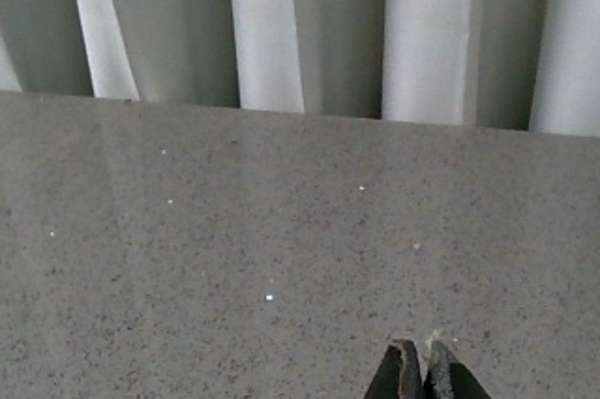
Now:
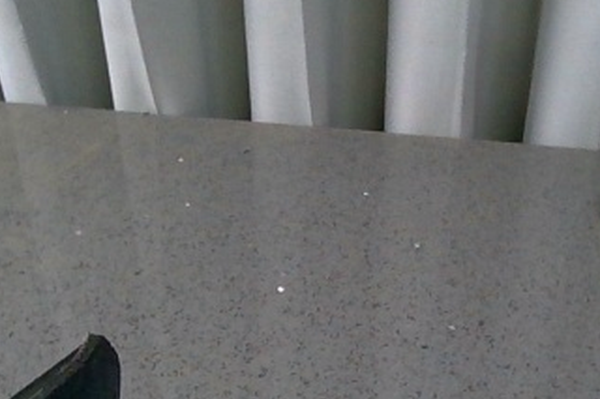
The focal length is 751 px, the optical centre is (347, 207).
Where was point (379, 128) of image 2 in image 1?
[376, 113]
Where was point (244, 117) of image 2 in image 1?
[232, 102]
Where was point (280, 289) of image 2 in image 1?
[268, 297]
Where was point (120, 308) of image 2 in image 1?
[95, 320]
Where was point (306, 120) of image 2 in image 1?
[298, 106]
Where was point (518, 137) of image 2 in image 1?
[524, 124]
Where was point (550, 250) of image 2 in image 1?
[560, 251]
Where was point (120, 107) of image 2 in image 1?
[100, 93]
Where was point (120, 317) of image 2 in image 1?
[95, 330]
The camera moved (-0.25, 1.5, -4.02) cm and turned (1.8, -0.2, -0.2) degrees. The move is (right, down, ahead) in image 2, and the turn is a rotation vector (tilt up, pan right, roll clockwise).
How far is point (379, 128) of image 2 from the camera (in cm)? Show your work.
Same point in image 1: (376, 113)
Lens distortion: small
Corrected for the turn = (376, 113) rotated by (-1.8, 0.2, 0.2) degrees = (379, 137)
Disparity in y = 137 − 128 = 9 px, too small to triangulate
Depth by eye ≈ 73.4 cm
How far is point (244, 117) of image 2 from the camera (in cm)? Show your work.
Same point in image 1: (232, 102)
Lens distortion: small
Corrected for the turn = (232, 102) rotated by (-1.8, 0.2, 0.2) degrees = (235, 126)
Disparity in x = 235 − 244 = -9 px, too small to triangulate
Depth by eye ≈ 74.9 cm
